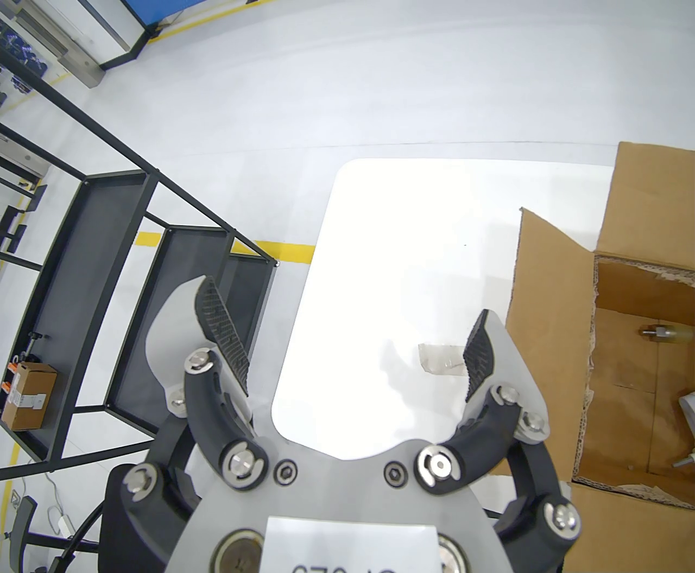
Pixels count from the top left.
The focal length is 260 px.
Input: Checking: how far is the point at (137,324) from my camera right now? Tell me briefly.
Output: The distance between the lens and the point at (137,324) is 1.02 meters.
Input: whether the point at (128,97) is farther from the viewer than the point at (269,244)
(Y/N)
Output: Y.
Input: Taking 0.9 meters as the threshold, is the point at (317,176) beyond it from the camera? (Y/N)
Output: Y.
